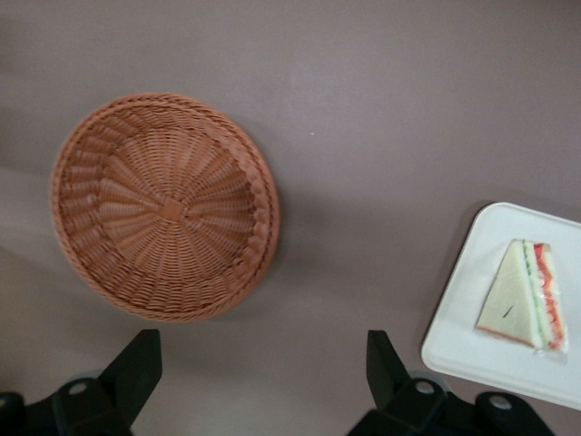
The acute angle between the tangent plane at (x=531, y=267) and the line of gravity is 37°.
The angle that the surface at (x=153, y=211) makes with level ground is 1°.
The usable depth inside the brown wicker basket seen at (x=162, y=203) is 0.043 m.
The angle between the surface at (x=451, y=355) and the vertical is 88°.
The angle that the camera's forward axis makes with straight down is 13°.
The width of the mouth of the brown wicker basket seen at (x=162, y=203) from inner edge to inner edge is 0.274 m.
